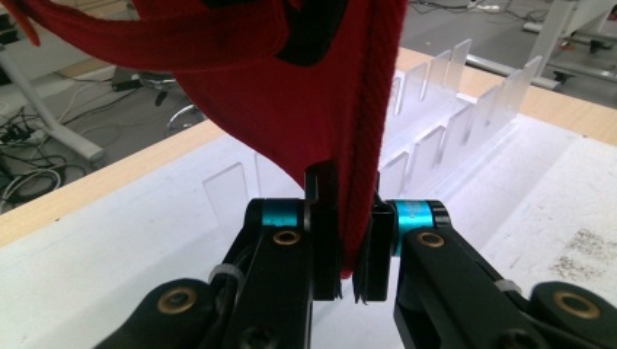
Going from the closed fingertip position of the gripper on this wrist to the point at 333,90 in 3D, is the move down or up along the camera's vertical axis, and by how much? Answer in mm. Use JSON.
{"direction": "up", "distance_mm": 28}

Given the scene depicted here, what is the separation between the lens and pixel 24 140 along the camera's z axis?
145.2cm

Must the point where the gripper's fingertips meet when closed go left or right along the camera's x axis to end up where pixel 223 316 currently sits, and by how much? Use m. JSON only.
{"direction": "left", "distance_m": 0.025}

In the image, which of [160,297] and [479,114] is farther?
[479,114]

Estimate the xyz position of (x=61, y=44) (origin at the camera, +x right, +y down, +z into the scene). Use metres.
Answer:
(-1.094, -0.577, 1.387)

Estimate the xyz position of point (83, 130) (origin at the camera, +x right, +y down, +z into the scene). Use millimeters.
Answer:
(-1094, -216, 1523)

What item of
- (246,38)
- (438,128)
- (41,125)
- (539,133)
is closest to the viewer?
(246,38)

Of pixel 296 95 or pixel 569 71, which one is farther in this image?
pixel 569 71

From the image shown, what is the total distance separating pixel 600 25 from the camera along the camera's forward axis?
1.798m

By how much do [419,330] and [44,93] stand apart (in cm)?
240.4

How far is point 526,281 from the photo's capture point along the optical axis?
0.195 meters

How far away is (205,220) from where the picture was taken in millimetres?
247

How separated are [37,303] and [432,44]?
2.284 m

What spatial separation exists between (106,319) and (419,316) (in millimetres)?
201

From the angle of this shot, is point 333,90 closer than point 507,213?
Yes

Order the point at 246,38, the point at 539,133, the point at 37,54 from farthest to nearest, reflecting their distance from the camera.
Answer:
1. the point at 37,54
2. the point at 539,133
3. the point at 246,38

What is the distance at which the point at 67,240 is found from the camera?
0.240 m

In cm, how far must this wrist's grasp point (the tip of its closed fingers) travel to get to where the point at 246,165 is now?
9.4

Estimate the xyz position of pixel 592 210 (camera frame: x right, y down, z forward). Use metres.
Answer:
(0.210, 0.026, 0.231)

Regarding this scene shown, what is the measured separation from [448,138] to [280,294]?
201mm

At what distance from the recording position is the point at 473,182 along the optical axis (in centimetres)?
25.8

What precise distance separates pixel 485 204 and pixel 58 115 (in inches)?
79.90

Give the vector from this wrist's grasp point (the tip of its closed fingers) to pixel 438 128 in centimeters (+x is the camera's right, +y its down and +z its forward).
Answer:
(7.4, -3.7, 9.0)

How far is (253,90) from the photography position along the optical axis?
0.110 meters

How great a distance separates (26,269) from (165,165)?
0.415 feet

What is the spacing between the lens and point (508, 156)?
0.916 feet

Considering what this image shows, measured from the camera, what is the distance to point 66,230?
24.8cm
